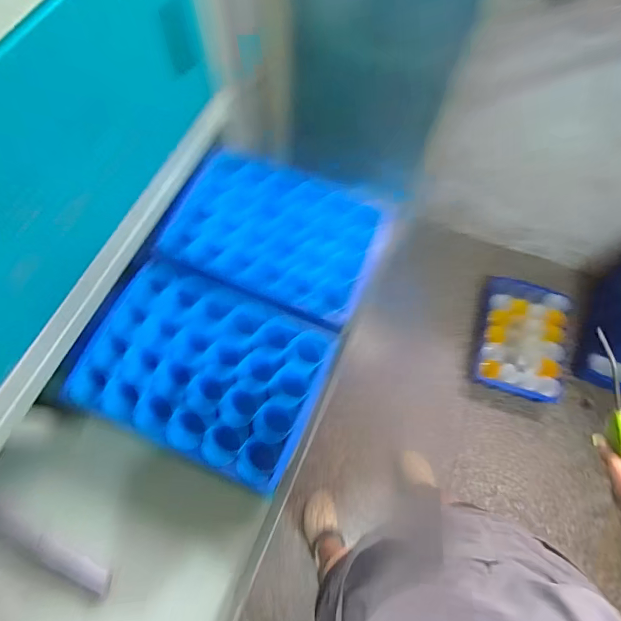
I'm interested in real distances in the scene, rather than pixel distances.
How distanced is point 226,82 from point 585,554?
5.288 ft

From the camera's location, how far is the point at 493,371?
1282 millimetres

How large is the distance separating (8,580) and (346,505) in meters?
0.842

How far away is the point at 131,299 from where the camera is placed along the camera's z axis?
68.7 cm

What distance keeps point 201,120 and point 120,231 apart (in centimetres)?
26.8

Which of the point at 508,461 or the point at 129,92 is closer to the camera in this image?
the point at 129,92

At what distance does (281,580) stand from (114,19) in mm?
1349

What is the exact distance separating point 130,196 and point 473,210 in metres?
1.273

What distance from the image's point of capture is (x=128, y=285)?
689mm

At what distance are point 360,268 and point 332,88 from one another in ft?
2.102

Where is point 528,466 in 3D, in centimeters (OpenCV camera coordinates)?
(70.4, 50.7, 123.7)

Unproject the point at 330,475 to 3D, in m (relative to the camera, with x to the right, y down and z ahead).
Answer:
(0.065, 0.532, 1.235)

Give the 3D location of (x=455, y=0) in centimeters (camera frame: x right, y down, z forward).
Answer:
(32.0, -68.1, 84.0)

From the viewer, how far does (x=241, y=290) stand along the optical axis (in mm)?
711

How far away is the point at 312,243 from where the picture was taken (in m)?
0.752

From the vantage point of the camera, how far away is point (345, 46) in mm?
996

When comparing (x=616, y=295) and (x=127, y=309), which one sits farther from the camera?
(x=616, y=295)

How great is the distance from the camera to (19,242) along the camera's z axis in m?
0.503

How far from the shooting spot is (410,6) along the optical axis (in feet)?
2.921

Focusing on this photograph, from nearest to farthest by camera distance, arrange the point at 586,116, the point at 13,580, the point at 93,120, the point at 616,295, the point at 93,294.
the point at 93,120 < the point at 93,294 < the point at 13,580 < the point at 586,116 < the point at 616,295

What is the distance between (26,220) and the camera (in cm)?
49.4

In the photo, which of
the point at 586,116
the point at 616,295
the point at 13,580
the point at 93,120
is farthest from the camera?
the point at 616,295
